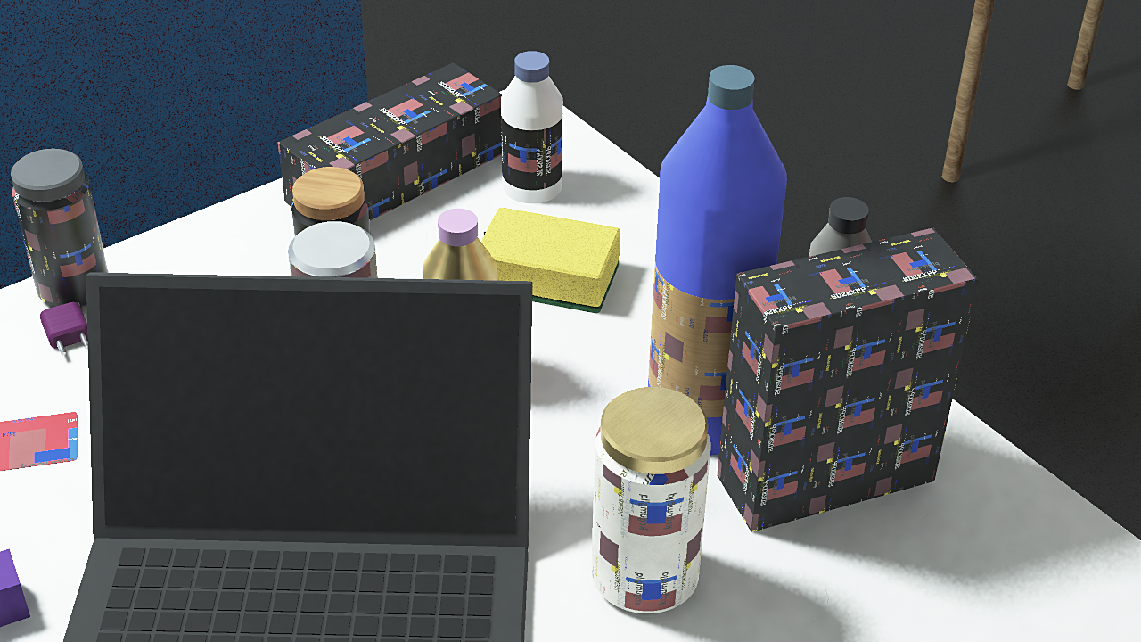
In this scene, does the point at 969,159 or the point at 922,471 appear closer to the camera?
the point at 922,471

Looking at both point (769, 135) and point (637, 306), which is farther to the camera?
point (769, 135)

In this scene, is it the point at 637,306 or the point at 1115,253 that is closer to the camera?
the point at 637,306

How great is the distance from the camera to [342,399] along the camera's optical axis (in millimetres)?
1200

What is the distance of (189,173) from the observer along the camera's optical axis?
1945 mm

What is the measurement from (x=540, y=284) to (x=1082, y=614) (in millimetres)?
505

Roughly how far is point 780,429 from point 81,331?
58.2 cm

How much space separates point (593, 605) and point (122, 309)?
387 millimetres

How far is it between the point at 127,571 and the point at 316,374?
0.621 ft

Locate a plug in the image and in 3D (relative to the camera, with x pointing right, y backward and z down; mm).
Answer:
(64, 325), at (-409, -1384, 4)

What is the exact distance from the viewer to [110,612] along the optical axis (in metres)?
1.166

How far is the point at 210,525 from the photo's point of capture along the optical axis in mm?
1216

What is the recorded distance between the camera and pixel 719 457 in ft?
4.179

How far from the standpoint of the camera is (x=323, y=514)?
47.78 inches

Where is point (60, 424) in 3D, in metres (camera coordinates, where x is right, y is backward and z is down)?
(-0.394, -1.320, 0.080)

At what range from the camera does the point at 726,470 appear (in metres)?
1.267

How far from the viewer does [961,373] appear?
2.396 metres

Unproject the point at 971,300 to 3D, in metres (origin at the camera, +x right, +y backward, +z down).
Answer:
(0.274, -1.170, -0.014)
